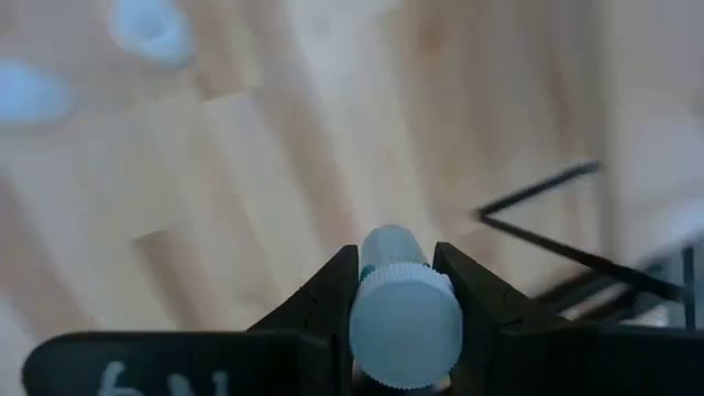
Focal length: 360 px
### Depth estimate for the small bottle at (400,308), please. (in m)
Estimated at 0.074m.

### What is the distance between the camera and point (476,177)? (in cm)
Point (476,177) sits about 35.3cm away.

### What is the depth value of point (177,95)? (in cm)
Estimated at 25.6cm.

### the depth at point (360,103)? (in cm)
Roughly 29.9cm from the viewpoint.

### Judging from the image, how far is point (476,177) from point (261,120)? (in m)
approx 0.211m

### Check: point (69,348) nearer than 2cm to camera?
no

